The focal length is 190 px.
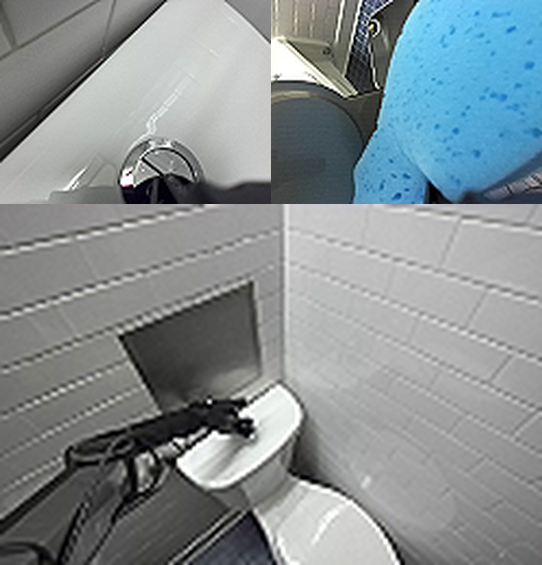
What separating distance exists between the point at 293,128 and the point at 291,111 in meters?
0.012

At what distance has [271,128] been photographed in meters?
0.119

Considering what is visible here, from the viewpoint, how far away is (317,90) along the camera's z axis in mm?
144

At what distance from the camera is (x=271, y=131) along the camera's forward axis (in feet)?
0.390

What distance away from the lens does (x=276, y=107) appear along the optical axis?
0.121m

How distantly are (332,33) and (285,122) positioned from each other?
1.048 meters

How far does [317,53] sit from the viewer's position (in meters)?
1.028

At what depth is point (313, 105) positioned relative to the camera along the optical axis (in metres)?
0.137

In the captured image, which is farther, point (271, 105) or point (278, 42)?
point (278, 42)

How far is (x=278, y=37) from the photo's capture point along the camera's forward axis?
0.893 meters

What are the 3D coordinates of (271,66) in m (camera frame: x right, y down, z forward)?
(-0.671, -0.179, 0.959)

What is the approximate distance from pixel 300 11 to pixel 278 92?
96.1 centimetres

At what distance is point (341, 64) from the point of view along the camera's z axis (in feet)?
3.800

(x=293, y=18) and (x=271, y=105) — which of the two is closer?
(x=271, y=105)

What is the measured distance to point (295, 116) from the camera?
0.423 ft

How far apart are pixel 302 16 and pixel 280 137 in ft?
3.225

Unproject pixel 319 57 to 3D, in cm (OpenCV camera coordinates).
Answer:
(-47.3, -24.3, 104.7)

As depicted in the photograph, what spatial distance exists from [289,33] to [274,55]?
0.133 meters

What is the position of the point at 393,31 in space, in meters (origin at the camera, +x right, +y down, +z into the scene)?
(-0.041, -0.226, 0.612)

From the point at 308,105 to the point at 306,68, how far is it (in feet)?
2.541
